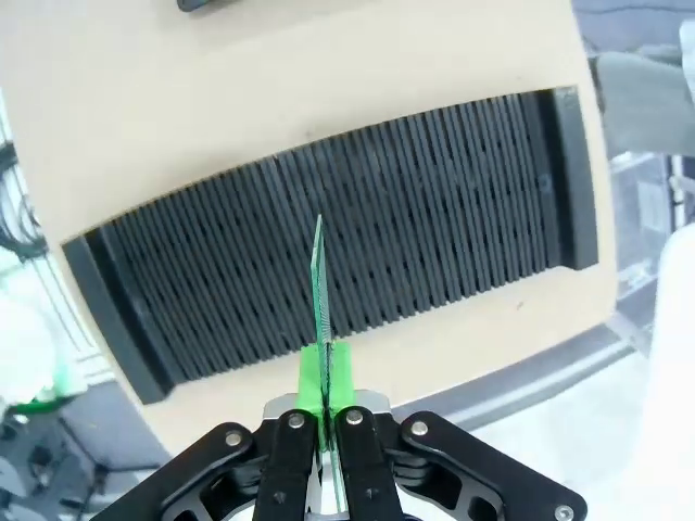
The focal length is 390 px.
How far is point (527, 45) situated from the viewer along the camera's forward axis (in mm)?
312

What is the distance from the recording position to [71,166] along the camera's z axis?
30.7 cm

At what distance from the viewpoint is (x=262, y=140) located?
0.323 metres

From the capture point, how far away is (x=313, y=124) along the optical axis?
12.71 inches

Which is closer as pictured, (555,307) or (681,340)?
(555,307)

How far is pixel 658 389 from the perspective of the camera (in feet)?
1.681

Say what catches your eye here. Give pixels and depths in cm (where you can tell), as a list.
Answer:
- rack [338, 272]: 35.0 cm
- BCB [320, 287]

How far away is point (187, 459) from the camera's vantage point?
9.0 cm

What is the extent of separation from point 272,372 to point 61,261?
0.833 ft

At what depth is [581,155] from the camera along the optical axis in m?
0.309

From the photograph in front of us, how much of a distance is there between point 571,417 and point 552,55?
144.4 centimetres

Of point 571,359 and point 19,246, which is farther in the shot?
point 571,359

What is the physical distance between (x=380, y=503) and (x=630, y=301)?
6.123 feet

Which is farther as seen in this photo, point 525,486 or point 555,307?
point 555,307

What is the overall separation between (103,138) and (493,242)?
38.0 centimetres

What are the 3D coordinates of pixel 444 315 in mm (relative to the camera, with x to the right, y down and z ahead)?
(98, 46, 394)

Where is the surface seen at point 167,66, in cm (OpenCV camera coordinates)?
(-16.0, -18.0, 29.0)

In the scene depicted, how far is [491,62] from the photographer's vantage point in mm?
317
